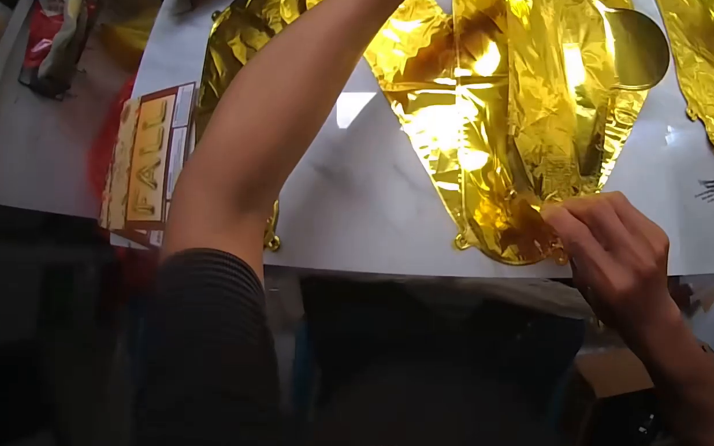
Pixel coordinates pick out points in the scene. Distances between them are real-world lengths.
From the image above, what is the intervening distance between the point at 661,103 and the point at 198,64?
0.597 m

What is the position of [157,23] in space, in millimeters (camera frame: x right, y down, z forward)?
(-354, -325, 465)

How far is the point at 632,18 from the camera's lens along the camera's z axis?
0.231m

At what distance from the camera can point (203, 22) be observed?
434 mm

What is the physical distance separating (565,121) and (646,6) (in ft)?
0.982

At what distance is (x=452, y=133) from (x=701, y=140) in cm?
32.3

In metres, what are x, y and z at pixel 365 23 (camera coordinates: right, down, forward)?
(0.001, -0.152, 0.243)

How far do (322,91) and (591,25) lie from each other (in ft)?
0.919

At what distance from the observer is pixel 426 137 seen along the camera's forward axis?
0.351 m

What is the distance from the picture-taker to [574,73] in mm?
268

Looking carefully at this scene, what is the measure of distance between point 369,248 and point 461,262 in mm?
92

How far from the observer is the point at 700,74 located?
0.266 meters

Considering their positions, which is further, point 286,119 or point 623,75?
point 623,75

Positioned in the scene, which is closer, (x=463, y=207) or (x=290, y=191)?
(x=463, y=207)

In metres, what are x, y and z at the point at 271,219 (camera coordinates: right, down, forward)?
(-0.094, -0.004, 0.381)

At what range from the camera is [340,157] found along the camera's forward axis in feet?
1.219

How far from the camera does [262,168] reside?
8.90 inches

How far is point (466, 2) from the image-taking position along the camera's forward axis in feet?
1.140

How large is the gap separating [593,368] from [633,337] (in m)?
0.535

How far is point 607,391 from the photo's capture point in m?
0.524
